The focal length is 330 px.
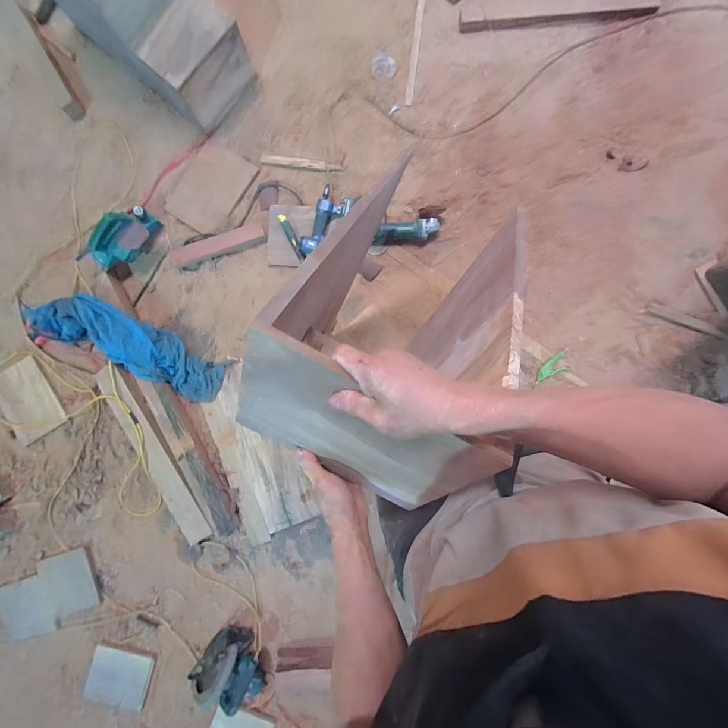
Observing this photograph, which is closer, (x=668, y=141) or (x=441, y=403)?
(x=441, y=403)

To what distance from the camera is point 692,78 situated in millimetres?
1250

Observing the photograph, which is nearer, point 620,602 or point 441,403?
point 620,602

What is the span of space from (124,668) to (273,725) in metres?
0.600

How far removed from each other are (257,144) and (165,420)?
3.547 feet

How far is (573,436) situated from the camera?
0.270m

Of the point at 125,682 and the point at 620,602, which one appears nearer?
the point at 620,602

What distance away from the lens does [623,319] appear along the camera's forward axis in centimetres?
122.6

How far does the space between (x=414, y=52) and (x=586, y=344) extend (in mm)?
1256

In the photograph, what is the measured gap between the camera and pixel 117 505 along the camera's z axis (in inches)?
50.65

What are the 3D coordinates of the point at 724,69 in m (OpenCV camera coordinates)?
(1.341, -1.097, 1.231)

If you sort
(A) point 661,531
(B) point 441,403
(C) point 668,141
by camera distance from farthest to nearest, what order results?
(C) point 668,141
(B) point 441,403
(A) point 661,531

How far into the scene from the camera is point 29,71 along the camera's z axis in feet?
3.795

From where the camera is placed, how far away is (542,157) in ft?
4.032

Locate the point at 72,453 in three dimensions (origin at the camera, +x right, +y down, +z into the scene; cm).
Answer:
(-114.9, 35.3, 130.5)

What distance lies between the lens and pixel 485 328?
22.27 inches

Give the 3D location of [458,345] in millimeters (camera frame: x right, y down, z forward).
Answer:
(185, -37, 648)

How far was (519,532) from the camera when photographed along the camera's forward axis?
0.940 ft

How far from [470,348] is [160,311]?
3.893 feet

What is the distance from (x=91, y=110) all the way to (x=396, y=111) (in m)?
1.106

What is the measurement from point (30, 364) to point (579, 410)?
5.845ft

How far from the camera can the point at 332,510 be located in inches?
17.42

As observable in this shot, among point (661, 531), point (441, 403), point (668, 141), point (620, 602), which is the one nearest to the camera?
point (620, 602)
